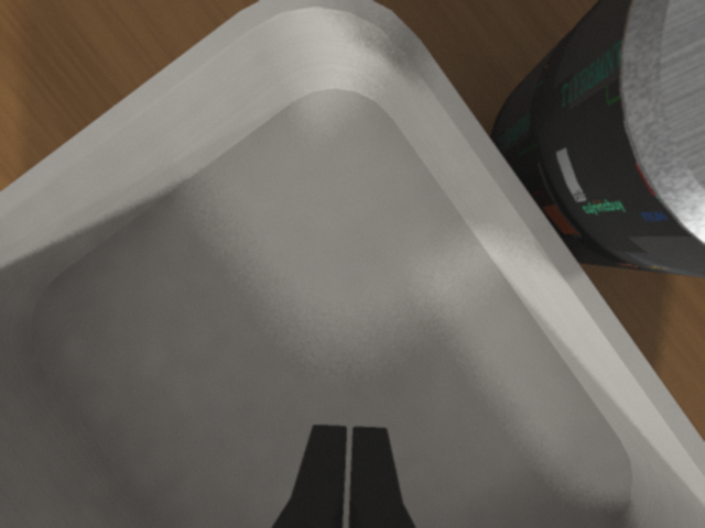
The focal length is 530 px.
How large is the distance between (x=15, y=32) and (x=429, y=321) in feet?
0.609

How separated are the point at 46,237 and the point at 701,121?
164mm

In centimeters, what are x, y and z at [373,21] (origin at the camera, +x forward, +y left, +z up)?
(12.4, -0.5, 5.6)

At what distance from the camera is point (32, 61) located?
19.7cm

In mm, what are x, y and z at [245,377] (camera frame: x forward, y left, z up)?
(197, 40, -42)

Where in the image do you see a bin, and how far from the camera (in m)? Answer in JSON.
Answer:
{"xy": [311, 299], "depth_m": 0.195}

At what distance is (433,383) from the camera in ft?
0.639

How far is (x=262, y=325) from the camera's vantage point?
0.642 ft

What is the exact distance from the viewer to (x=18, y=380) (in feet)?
0.606

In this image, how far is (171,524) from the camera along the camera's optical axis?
0.200 meters

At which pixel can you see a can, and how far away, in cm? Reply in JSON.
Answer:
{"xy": [618, 135], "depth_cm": 9.2}

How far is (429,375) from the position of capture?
0.195 metres

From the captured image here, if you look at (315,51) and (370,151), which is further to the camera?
(370,151)

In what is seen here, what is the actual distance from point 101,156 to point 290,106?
76mm

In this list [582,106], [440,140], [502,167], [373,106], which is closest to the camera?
[582,106]

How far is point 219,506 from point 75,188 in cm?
12.7

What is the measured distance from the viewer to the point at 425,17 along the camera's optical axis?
0.192m

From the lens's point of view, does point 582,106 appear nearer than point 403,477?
Yes

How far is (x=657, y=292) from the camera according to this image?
194 mm
